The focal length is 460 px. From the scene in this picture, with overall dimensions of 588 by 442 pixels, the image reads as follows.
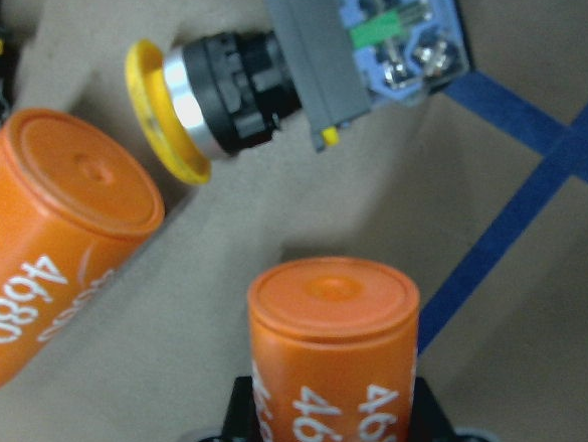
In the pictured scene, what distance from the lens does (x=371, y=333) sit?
0.363ft

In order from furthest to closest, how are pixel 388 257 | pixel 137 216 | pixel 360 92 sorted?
pixel 388 257
pixel 137 216
pixel 360 92

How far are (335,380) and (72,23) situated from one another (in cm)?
12.5

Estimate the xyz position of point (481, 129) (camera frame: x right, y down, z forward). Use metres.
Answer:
(0.055, -0.027, 0.137)

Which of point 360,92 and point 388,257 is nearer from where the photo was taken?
point 360,92

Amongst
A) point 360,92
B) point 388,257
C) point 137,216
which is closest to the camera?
point 360,92

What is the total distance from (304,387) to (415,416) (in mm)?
40

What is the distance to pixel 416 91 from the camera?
109 mm

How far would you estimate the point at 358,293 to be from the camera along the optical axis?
12.6 centimetres

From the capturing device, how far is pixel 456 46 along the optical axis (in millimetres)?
105

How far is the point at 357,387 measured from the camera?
0.114m

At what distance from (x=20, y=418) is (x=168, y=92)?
163 millimetres

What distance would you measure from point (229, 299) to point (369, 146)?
0.072 metres

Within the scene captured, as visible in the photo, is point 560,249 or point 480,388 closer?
point 560,249

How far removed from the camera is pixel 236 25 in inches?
5.29

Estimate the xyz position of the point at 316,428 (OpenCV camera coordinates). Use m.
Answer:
(0.006, 0.053, 0.118)

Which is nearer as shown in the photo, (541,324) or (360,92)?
(360,92)

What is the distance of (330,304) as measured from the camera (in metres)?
0.122

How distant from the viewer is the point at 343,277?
135mm

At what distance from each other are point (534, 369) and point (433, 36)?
0.122 metres

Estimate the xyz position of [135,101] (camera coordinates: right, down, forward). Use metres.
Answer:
(-0.037, -0.028, 0.110)

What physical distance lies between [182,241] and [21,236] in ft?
0.176

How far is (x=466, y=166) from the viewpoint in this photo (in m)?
0.141
